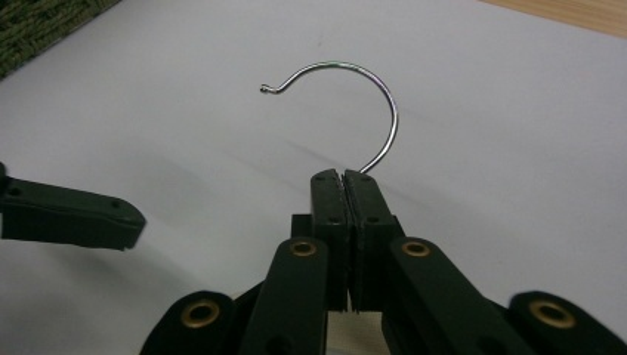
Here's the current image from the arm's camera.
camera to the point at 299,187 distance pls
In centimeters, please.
Around 16.4 centimeters.
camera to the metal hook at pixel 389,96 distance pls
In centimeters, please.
Around 19.2 centimeters.
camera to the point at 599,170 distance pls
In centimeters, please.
Around 16.1 centimeters.
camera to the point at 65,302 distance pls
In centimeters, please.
Around 14.0 centimeters.
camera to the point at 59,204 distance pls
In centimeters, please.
Around 10.3 centimeters.
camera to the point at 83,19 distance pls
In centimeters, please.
Around 23.6 centimeters.
